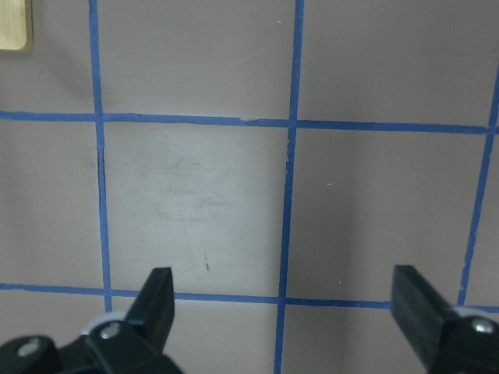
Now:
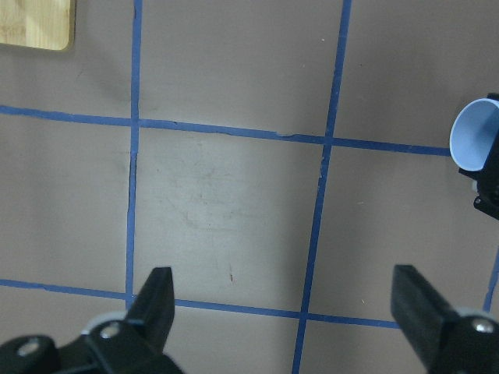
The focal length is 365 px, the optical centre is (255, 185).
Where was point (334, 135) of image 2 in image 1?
[298, 118]
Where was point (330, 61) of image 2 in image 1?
[289, 43]
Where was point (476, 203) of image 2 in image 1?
moved
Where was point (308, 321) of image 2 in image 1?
[287, 305]
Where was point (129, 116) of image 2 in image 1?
[92, 111]
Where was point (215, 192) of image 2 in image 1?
[184, 182]
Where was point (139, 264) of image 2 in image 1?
[114, 259]
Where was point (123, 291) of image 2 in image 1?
[101, 286]
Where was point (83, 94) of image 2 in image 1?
[45, 92]
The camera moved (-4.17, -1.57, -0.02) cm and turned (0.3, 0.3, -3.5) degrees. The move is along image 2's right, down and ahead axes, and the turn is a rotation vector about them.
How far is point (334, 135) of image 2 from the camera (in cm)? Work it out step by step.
Same point in image 1: (298, 118)
Lens distortion: small
With the camera's turn undone = (298, 118) rotated by (-0.3, -0.3, 3.5) degrees = (300, 123)
Shift in x = 300 - 334 = -34 px
Pixels from centre = 300 - 255 = 45 px
Depth = (focal length · move right - pixels from centre · move ahead) / shift = (365 · (-4.17) - 45 · (-0.02)) / (-34) = (-1522.05 - (-0.9)) / (-34) = -1521.15 / (-34) = 44.7 cm
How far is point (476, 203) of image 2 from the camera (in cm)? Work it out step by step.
Same point in image 1: it moved, so can't triangulate
Depth ≈ 37.9 cm
